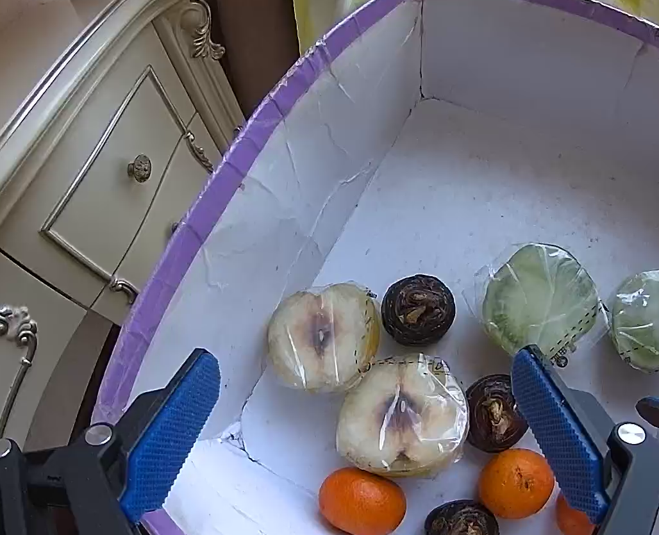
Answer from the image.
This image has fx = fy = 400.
(1) How far does the camera sit from the surface at <181, 435>, in m? Number only.
Solution: 0.088
(2) The surface at <445, 413> from the surface at <440, 135>, distance, in m? Number only.
Solution: 0.199
(3) How far back from the lens is the surface at <584, 204>, in m? Number only.
Solution: 0.230
(4) Please report the distance between the lens and the surface at <383, 164>. Measure in m. Number only.
Solution: 0.272
(5) From the viewpoint of this shot, is the surface at <440, 135> under 0.2 m away? (yes/no)
Solution: no
(6) Taking the surface at <517, 380> as the reference, how far behind it is the surface at <445, 413> in depth, in m? Number only.
Solution: 0.066
